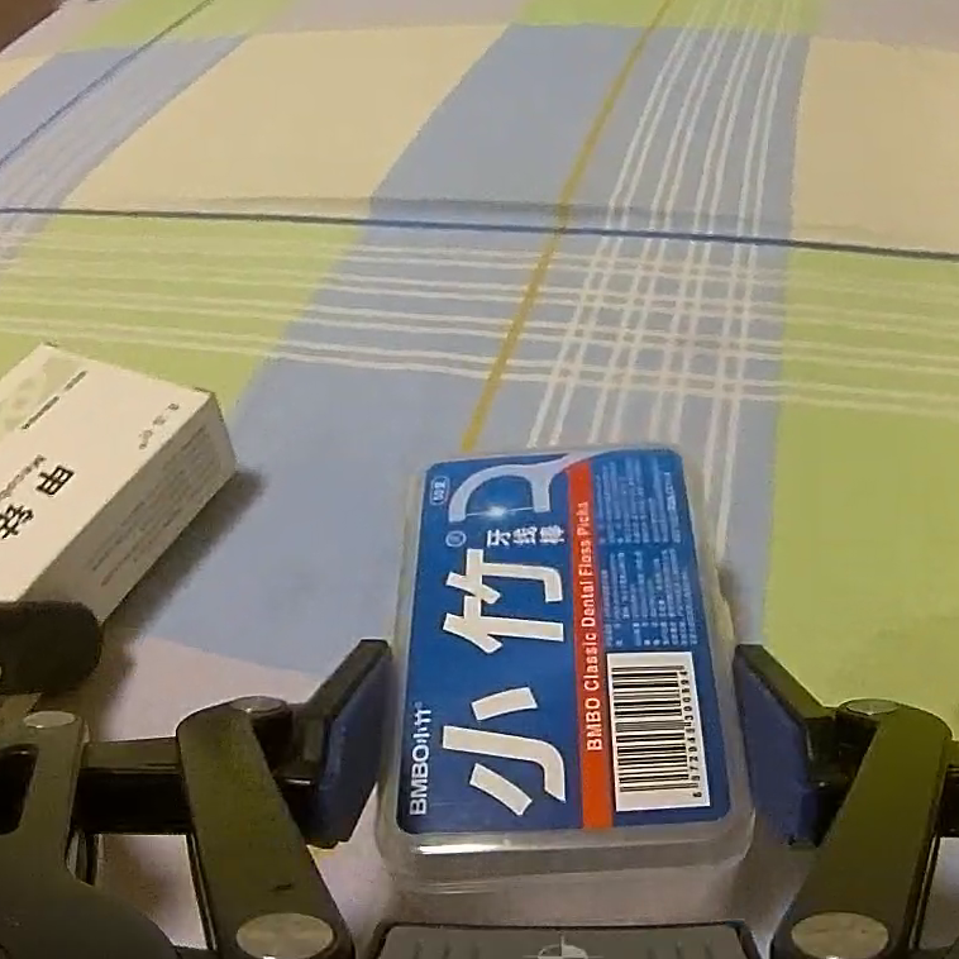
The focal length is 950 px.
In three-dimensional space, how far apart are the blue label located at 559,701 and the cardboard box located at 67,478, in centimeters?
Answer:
approx 13.4 cm
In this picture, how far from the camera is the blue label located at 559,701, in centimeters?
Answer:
Maybe 12.7 cm.
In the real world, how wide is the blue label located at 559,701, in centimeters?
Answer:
Around 4.4 cm across.
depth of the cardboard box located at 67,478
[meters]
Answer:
That's 0.196 m.
